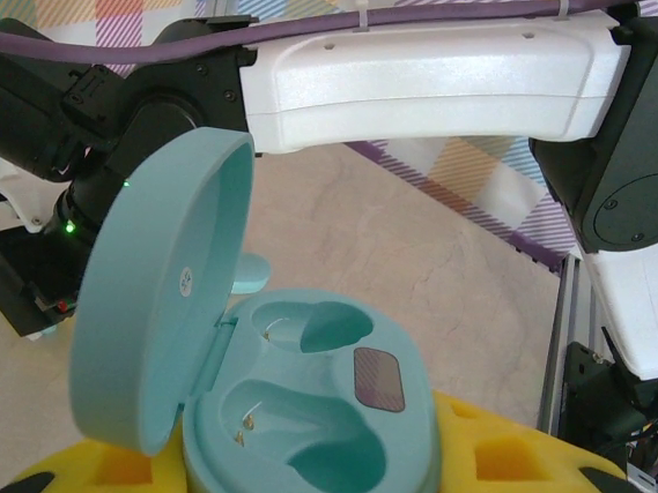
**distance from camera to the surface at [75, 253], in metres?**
0.289 metres from the camera.

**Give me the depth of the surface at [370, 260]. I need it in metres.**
That's 0.577 metres.

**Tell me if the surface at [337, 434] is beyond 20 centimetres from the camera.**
No.

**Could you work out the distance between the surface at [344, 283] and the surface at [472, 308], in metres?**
About 0.174 metres apart.

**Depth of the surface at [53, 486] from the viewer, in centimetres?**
I'd estimate 5.6 centimetres.

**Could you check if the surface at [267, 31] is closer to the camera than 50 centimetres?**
Yes.

